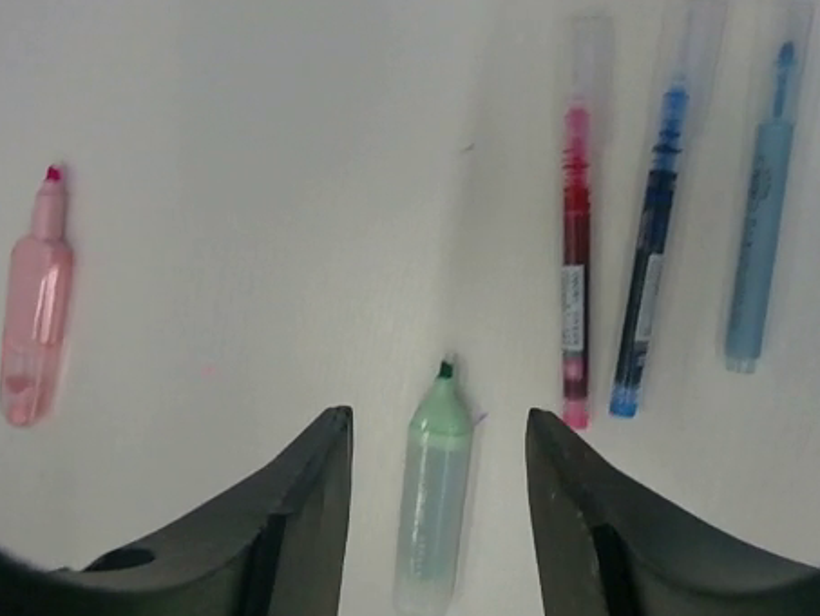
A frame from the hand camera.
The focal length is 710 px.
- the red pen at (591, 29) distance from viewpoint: 24 cm
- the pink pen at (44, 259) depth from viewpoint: 30 cm
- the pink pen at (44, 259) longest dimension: 12 cm
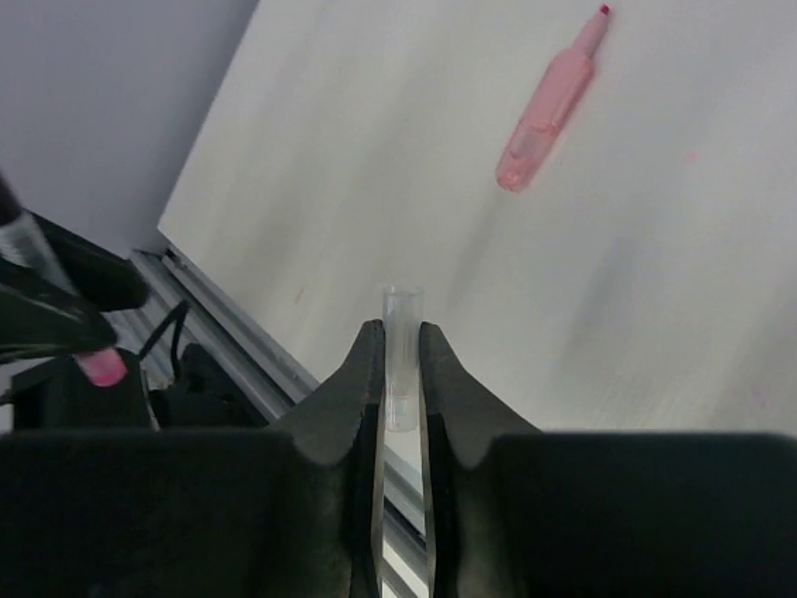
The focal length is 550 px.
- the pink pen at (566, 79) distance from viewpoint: 31 cm
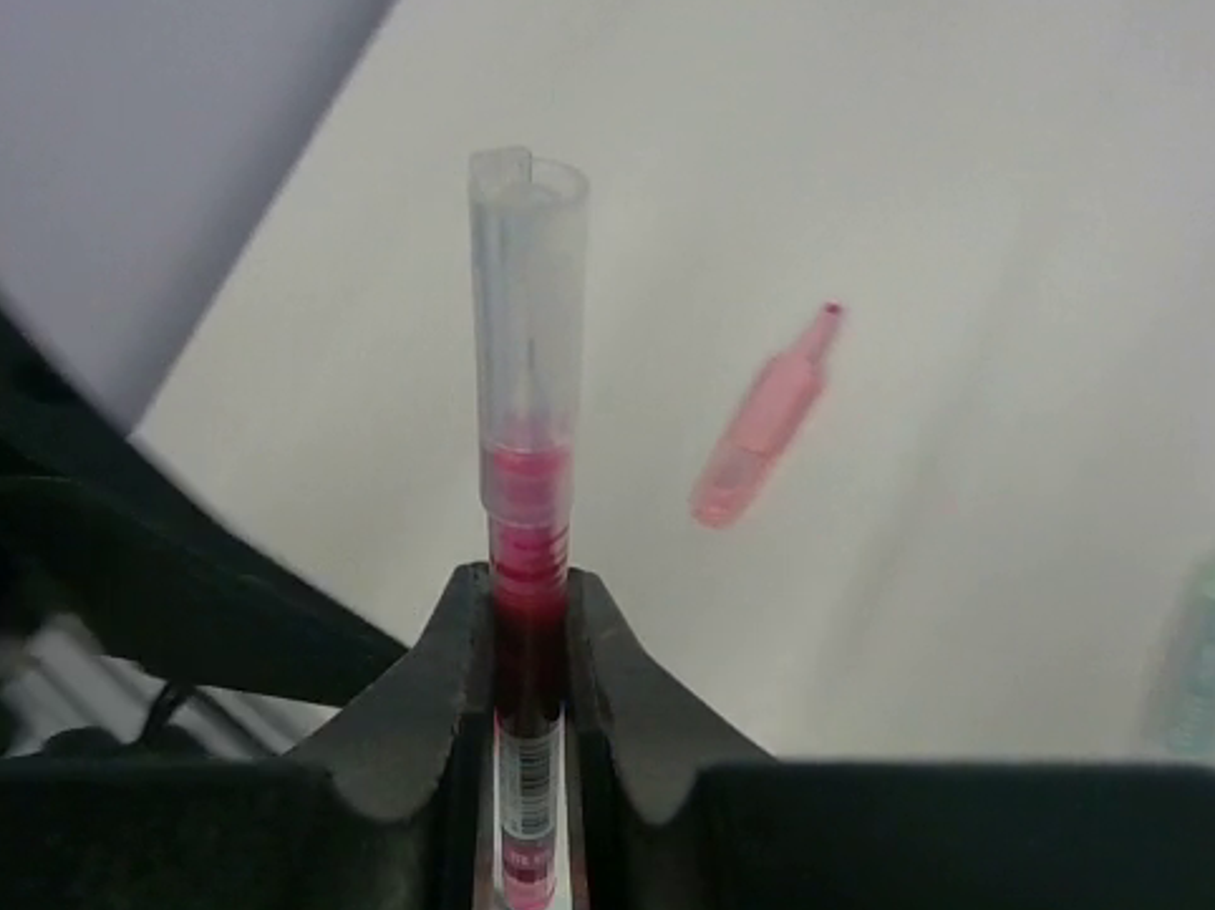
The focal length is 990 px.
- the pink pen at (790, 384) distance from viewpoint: 45 cm
